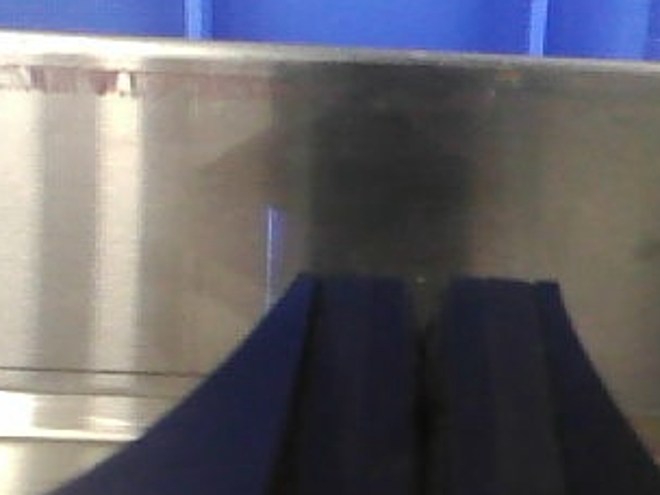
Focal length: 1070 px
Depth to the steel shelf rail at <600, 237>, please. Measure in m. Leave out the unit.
0.19

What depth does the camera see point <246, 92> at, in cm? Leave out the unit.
19

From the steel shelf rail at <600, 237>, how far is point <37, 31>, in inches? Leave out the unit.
4

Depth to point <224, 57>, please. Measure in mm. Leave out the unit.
185

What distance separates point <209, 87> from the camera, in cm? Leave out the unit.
19

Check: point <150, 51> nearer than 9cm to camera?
no

